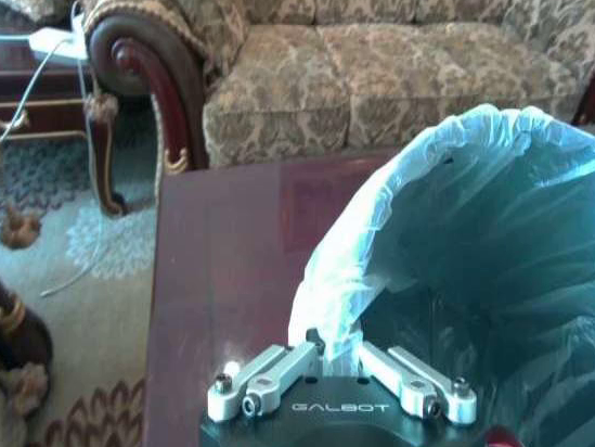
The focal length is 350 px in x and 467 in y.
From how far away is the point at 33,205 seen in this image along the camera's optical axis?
1.514 metres

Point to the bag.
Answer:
(469, 217)

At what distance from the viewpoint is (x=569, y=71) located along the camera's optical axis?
1486 millimetres

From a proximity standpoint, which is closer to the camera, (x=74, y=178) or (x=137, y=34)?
(x=137, y=34)

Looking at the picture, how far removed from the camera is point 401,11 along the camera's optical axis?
67.45 inches

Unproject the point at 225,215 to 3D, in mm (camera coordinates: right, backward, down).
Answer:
(-154, -773, -14)

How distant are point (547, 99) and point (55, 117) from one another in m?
1.874

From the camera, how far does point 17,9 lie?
1336mm

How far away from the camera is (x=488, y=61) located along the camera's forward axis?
4.867 ft

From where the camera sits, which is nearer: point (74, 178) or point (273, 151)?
point (273, 151)

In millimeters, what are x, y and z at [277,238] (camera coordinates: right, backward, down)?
(-40, -733, 22)

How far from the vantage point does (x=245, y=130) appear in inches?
48.32

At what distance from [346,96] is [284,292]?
0.805 m

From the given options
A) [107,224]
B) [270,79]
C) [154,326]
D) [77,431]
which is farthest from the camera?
[107,224]

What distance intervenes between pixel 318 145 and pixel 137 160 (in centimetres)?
94.8

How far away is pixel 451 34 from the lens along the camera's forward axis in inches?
65.55

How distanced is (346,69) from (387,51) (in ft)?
0.744

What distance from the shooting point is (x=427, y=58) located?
4.690ft
